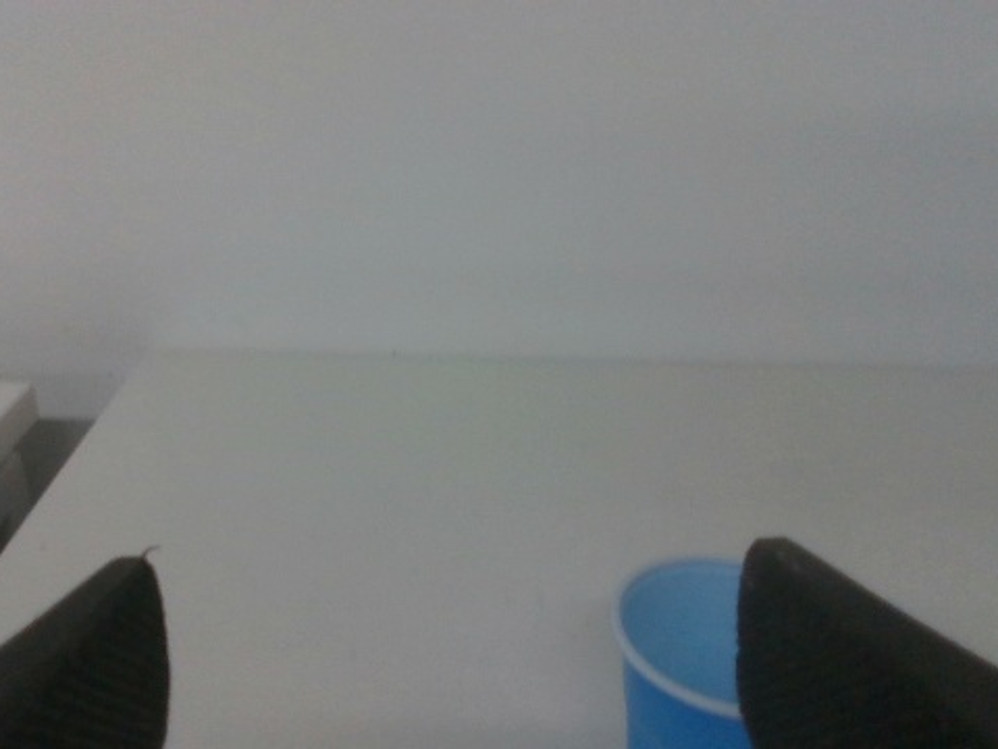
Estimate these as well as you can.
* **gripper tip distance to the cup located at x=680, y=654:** 8.7 inches
